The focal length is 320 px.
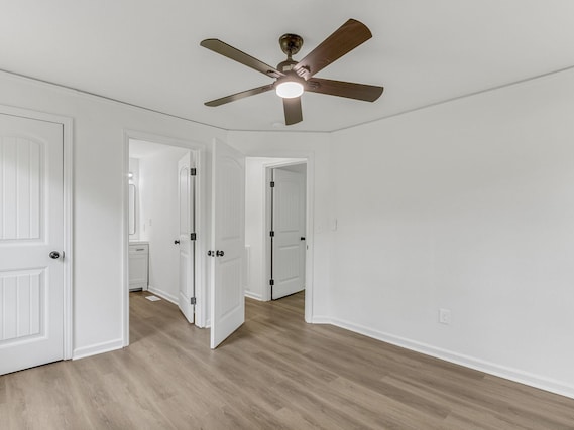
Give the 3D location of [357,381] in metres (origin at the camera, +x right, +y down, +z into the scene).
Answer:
(0.54, 1.29, 2.47)

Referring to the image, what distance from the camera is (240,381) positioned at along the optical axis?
241 centimetres

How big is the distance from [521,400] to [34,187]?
3.95 metres

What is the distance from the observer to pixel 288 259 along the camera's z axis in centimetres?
498

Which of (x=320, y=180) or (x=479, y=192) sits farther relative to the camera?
(x=320, y=180)

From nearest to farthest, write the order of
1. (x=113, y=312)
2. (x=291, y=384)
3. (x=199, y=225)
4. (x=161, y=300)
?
(x=291, y=384), (x=113, y=312), (x=199, y=225), (x=161, y=300)

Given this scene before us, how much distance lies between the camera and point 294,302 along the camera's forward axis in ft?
15.3

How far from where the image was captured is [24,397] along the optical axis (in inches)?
82.1

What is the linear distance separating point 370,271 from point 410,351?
2.74 ft

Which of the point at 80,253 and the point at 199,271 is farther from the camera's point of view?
the point at 199,271

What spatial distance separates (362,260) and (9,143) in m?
3.34

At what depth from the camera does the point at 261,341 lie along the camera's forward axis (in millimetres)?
3174

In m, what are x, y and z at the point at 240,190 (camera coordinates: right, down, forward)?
(-0.53, -0.27, 3.55)

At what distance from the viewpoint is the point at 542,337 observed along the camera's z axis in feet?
8.02

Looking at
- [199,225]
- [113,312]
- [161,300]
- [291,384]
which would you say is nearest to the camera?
[291,384]

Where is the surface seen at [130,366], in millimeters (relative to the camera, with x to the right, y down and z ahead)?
(-1302, 1258, 2581)

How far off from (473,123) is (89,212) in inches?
134

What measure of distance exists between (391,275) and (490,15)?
2276 mm

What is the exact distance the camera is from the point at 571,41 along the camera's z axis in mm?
1978

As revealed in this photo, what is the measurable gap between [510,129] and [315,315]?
8.68 feet

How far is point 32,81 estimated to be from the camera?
2.41 metres

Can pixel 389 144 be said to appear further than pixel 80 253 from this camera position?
Yes

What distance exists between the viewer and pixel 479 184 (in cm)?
271
